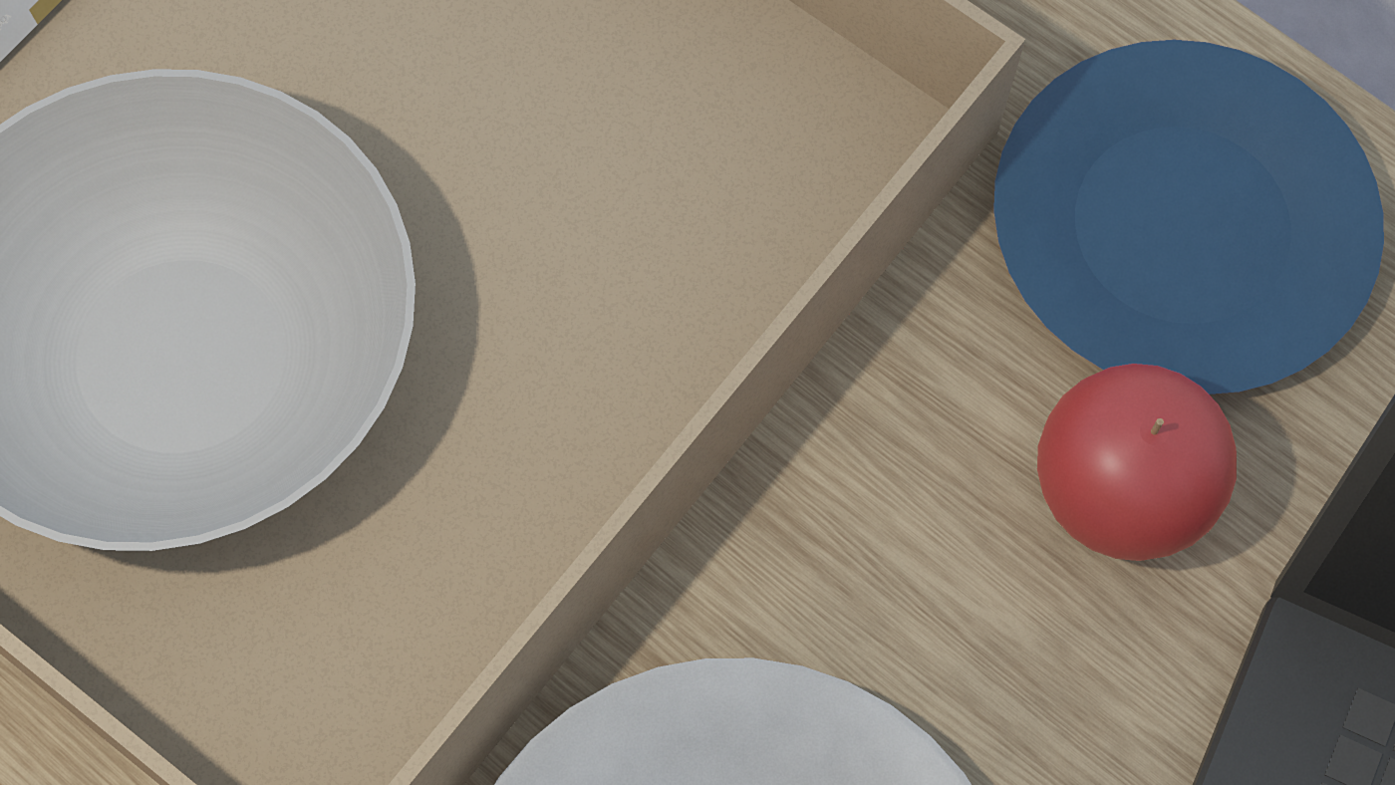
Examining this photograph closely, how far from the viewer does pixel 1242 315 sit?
912mm

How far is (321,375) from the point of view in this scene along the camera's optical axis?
0.889 meters

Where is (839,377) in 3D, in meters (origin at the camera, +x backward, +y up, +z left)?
(-0.905, 0.006, -0.054)

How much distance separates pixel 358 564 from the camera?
34.34 inches

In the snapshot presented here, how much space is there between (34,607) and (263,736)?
0.325ft

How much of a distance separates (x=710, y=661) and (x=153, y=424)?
0.230 m

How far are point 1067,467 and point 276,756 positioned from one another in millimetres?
301

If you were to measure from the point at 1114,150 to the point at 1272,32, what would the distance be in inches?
3.51

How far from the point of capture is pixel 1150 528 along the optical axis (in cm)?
83.2

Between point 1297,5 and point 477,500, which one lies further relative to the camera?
point 1297,5

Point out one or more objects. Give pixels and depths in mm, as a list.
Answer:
- bowl [187, 307]: 903 mm

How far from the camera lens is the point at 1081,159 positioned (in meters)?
0.932

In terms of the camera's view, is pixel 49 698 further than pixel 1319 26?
No

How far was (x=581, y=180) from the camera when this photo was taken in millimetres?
929

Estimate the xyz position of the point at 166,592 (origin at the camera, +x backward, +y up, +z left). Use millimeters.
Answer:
(-867, -73, 195)

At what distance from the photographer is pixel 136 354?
2.940 ft

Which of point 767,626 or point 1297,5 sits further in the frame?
point 1297,5

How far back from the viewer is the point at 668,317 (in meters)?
0.909
